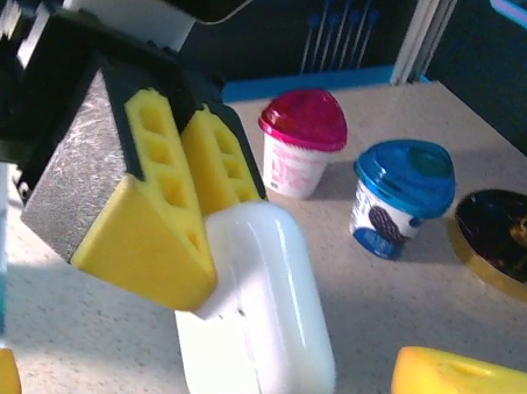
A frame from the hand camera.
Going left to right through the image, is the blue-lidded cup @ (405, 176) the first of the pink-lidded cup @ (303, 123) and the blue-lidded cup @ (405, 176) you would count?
No

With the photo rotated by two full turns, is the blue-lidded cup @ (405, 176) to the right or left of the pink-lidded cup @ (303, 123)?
Right

